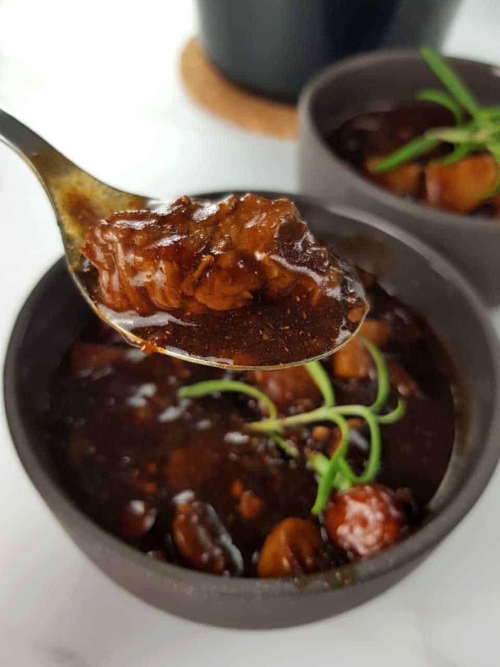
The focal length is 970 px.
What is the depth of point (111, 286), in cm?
24.2
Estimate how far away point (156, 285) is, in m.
0.23
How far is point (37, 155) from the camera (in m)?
0.27
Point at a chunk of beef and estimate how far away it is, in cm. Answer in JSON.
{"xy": [207, 256], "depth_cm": 23.1}
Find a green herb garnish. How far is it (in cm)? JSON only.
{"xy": [326, 412], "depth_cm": 27.0}
